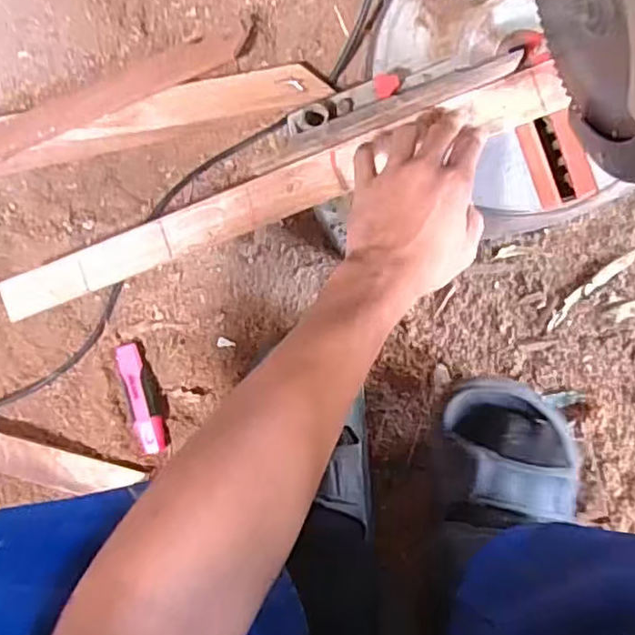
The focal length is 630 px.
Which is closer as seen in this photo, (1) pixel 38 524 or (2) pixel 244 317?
(1) pixel 38 524

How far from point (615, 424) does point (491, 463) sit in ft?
0.41

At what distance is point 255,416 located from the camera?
306 millimetres

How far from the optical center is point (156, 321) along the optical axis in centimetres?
58.8

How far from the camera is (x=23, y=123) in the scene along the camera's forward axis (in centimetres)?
54.5

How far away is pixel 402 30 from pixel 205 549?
426 millimetres

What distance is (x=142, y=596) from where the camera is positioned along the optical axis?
9.57 inches

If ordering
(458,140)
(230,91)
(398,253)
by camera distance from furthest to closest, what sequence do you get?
1. (230,91)
2. (458,140)
3. (398,253)

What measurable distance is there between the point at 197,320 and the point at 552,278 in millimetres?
314

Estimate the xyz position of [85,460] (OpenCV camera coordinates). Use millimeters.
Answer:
(-219, 135, 587)

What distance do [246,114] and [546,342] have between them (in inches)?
12.93

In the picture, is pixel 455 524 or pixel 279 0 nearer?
pixel 455 524

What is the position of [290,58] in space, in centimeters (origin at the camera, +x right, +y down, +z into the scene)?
(-2.4, -23.3, 56.8)

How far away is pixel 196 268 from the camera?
1.917ft

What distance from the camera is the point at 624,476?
1.723 feet

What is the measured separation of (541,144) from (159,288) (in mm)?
351

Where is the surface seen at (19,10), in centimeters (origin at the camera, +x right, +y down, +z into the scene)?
(-27.9, -28.7, 57.5)

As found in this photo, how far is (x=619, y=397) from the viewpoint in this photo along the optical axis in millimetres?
540

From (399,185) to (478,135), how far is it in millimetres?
88

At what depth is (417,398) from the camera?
22.06 inches

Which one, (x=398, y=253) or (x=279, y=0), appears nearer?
(x=398, y=253)

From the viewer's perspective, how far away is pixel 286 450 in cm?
30.2

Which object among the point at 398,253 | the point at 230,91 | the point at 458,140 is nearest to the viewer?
the point at 398,253
